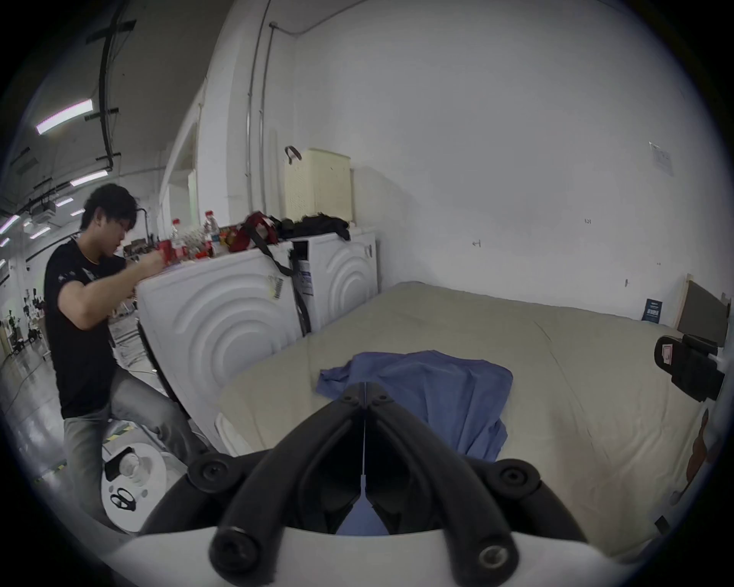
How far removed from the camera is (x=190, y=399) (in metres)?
0.471

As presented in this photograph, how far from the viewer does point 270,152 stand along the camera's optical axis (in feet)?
4.513

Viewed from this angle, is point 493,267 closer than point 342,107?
Yes

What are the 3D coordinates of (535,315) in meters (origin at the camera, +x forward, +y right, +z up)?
(0.769, 0.741, -0.094)

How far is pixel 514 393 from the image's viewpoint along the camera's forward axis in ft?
1.363

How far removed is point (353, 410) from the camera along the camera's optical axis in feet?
0.271

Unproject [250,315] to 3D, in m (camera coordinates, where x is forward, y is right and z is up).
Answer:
(0.656, -0.389, -0.071)

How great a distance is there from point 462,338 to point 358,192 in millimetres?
1168

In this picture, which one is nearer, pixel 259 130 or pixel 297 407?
pixel 297 407

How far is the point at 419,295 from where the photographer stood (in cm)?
106.1

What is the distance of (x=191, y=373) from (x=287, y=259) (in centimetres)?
51.6

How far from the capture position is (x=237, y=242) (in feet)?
2.020

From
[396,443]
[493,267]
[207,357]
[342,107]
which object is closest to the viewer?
[396,443]

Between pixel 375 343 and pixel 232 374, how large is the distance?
0.500 meters

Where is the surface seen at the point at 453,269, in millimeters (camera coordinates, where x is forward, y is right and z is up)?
(1198, 505, 144)

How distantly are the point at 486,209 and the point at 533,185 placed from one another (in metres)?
0.308

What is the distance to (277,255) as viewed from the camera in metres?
0.714

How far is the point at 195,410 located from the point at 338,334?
0.569 meters

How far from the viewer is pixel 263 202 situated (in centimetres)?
144.4

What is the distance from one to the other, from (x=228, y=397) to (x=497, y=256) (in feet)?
4.299

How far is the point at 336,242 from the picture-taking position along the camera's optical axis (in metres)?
0.977

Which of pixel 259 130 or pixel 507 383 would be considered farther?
pixel 259 130

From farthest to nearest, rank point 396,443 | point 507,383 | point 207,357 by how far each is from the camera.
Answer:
point 207,357, point 507,383, point 396,443
